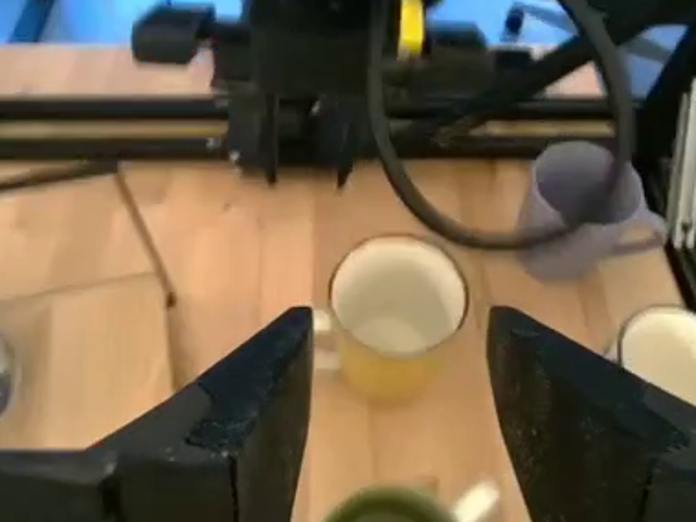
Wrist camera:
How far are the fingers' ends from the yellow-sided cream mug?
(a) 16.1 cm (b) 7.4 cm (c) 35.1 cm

c

